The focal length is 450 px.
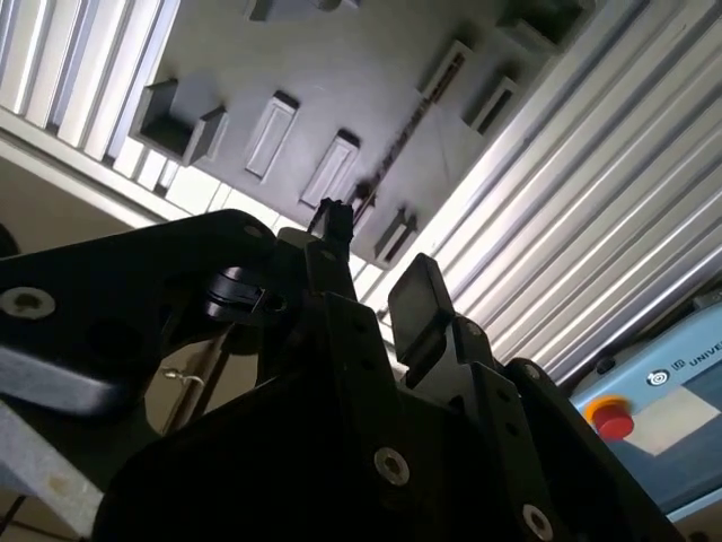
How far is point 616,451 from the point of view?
1.307 feet

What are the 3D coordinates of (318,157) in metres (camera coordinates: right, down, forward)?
(-0.028, -0.077, 0.304)

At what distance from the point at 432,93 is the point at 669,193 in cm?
19.1

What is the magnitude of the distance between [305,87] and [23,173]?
22.2cm

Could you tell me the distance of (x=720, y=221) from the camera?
32.7 cm

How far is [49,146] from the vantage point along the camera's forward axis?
314 millimetres

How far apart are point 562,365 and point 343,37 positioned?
0.324 meters

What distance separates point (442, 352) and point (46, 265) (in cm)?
8.4

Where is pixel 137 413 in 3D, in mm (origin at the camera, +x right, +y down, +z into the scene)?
(-34, 22, 68)

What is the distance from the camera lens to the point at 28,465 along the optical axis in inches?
2.37

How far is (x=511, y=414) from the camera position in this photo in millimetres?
84

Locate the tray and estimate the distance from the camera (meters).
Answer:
[340,68], 0.277 meters

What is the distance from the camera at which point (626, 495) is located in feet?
0.264

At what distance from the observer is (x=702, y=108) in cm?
28.9

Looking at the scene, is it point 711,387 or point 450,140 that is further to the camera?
point 711,387

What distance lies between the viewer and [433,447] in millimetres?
78

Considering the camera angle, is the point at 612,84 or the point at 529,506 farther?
the point at 612,84

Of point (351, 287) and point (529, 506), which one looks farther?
point (351, 287)

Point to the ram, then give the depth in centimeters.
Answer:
(406, 129), 29.4 centimeters

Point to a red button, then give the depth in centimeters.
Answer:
(615, 421), 35.3 centimeters
